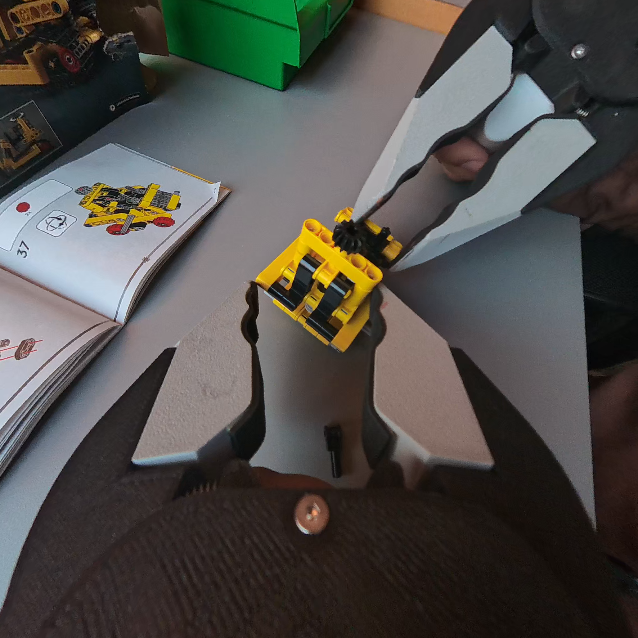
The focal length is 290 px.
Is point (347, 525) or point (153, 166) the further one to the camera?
point (153, 166)

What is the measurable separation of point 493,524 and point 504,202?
135mm

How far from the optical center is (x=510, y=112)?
147mm

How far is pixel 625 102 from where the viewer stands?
0.121 m

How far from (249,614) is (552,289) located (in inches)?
9.82

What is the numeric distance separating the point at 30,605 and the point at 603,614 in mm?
85

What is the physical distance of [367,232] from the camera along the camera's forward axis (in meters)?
0.147

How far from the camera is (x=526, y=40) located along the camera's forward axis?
0.125 meters

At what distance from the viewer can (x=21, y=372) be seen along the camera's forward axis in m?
0.131

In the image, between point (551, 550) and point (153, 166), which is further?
point (153, 166)

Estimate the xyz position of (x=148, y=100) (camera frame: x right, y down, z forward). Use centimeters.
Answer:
(-14.4, -18.5, 23.8)

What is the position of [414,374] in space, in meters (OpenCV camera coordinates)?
(0.027, 0.016, 0.083)

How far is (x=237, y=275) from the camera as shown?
18.5cm

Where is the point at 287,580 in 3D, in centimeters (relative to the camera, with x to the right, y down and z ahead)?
(-0.5, 3.8, 4.4)

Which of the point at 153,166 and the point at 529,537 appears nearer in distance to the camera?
the point at 529,537

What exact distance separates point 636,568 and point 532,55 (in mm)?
248

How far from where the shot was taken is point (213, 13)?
0.224 metres

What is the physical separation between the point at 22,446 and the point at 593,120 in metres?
0.298

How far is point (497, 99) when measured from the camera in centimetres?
12.8

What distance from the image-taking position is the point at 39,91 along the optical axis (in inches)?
6.84

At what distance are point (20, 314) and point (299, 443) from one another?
154 mm
